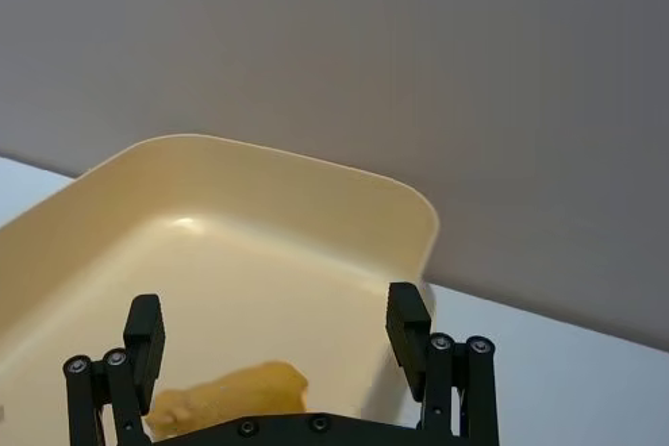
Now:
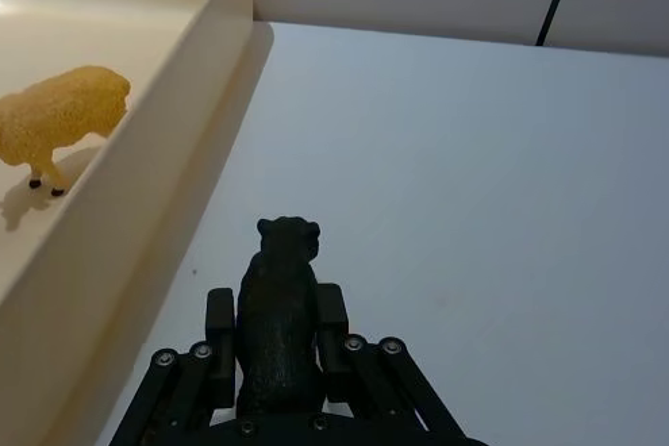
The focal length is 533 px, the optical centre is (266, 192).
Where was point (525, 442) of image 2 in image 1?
out of view
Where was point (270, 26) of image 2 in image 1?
[431, 288]
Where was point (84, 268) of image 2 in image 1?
out of view
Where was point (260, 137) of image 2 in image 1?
hidden
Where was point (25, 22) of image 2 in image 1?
[211, 245]
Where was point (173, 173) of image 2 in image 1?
out of view
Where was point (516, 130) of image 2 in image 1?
out of view
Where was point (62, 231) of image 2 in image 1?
out of view
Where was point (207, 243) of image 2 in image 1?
out of view
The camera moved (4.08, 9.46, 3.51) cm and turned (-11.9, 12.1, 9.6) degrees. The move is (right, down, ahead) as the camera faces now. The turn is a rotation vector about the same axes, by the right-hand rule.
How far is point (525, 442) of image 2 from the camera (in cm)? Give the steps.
Match in image 1: out of view, so can't triangulate
Depth by eye ~ 18.2 cm
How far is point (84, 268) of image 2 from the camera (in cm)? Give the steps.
Match in image 1: out of view, so can't triangulate
Depth by eye ~ 17.1 cm
